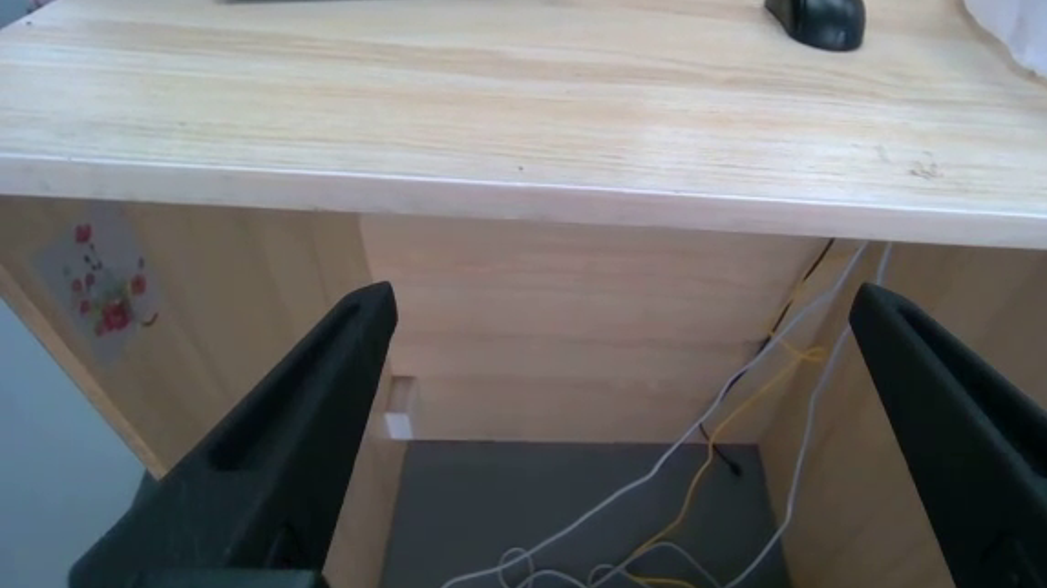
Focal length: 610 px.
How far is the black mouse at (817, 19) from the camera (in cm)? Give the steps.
Actual size: about 5.5 cm
Opposite edges: (775, 19), (865, 19)
Apparent size = 865 - 775 = 90 px
Distance = focal length * actual size / apparent size = 610 * 5.5 / 90 = 37.3 cm
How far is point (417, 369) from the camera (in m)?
1.040
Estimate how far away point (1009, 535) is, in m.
0.085
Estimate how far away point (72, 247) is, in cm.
31.7
